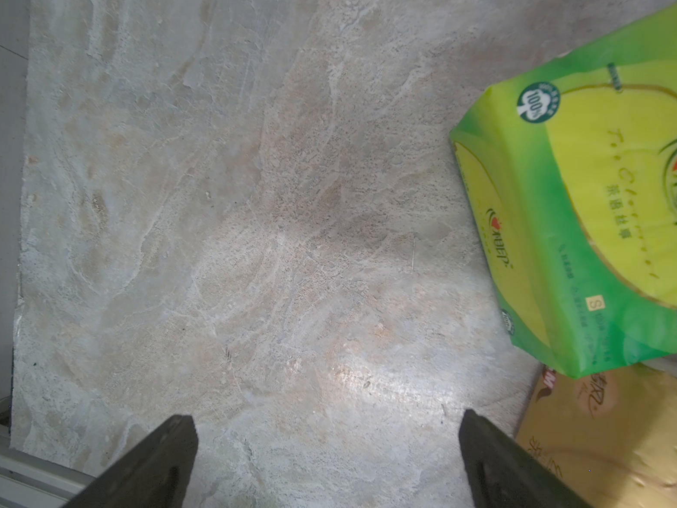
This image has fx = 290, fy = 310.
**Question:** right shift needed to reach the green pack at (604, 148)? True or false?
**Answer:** true

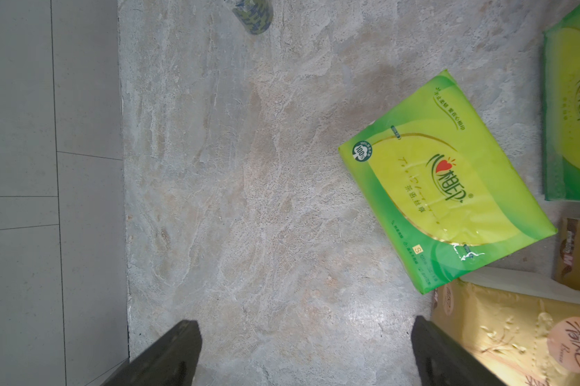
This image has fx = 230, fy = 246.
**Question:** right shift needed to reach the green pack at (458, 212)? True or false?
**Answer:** true

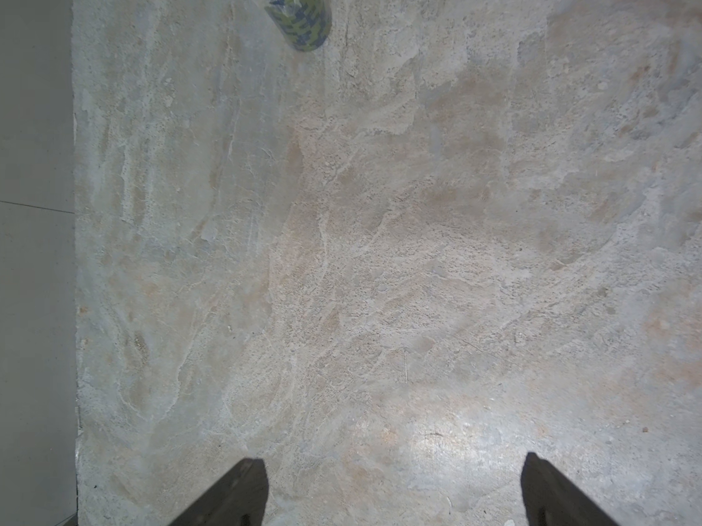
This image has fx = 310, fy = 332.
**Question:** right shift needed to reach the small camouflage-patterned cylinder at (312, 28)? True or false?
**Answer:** false

